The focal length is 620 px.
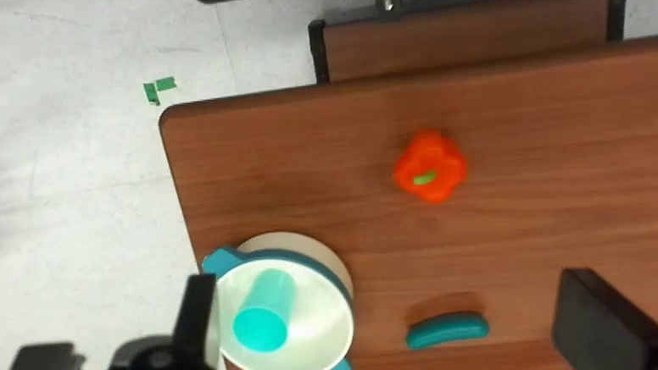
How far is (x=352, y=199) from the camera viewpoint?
0.524m

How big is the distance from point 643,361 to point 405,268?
0.417 metres

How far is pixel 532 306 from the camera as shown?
21.38 inches

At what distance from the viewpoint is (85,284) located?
1.514 m

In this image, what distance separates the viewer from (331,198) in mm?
526

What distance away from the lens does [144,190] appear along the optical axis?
4.547 feet

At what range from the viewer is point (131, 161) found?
1.360 m

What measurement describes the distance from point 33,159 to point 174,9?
498 mm

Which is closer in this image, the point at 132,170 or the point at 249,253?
the point at 249,253

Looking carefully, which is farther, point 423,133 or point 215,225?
point 215,225

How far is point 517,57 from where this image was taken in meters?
0.477

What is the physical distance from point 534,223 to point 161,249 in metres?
1.094

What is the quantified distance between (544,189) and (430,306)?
0.469 ft

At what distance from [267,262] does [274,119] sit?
11.4cm

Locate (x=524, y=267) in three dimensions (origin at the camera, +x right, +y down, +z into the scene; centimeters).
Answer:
(16.1, 6.9, 52.9)

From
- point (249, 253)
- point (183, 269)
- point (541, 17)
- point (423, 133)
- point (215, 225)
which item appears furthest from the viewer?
point (183, 269)

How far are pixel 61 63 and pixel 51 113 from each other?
0.117 m

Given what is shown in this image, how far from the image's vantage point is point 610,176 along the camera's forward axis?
0.488 metres

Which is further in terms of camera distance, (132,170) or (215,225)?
(132,170)

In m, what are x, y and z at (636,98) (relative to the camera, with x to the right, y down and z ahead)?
(0.215, -0.060, 0.464)

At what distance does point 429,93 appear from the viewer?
48.0cm

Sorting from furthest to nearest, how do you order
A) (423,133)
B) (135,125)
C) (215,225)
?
(135,125) → (215,225) → (423,133)

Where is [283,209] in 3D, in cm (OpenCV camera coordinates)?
(-4.0, 2.1, 53.4)
